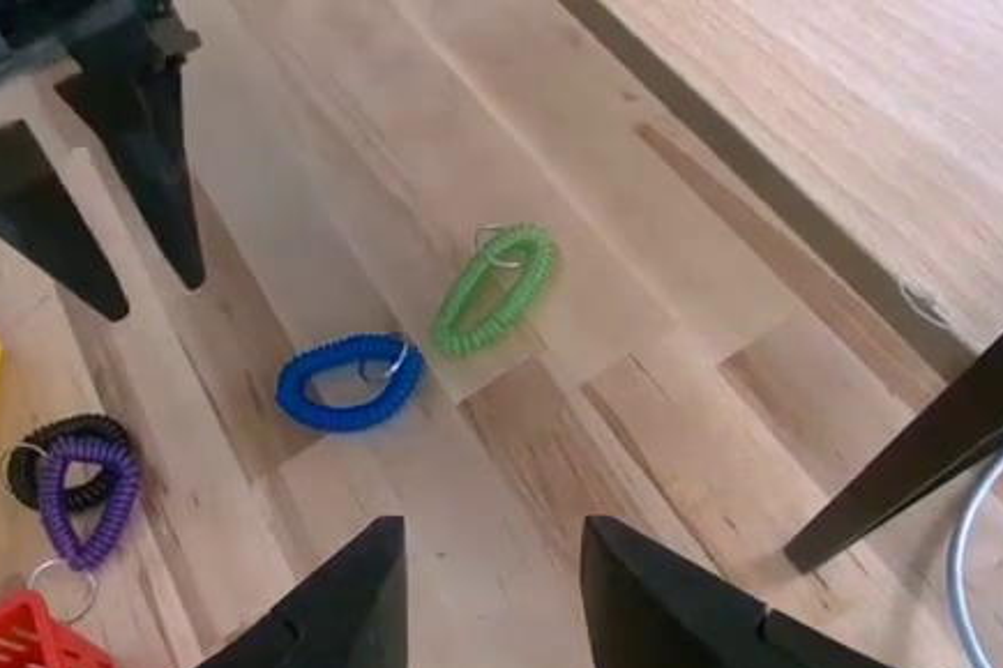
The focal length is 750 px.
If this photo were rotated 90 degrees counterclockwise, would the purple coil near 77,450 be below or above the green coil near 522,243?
below
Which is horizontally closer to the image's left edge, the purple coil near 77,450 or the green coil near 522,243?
the purple coil
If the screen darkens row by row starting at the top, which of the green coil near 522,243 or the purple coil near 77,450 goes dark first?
the green coil
